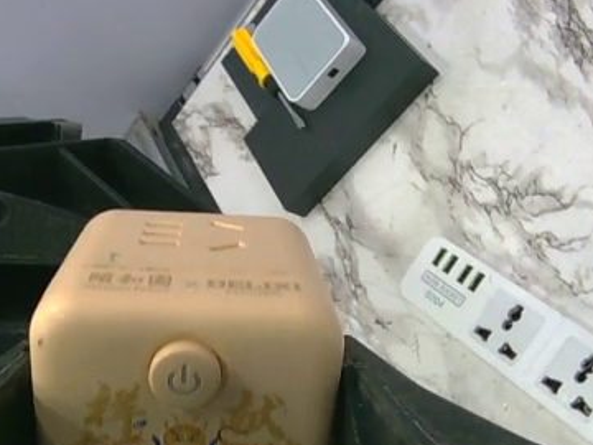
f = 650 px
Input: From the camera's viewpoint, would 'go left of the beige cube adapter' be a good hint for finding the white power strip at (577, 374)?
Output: No
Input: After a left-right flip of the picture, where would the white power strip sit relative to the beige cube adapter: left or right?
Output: Left
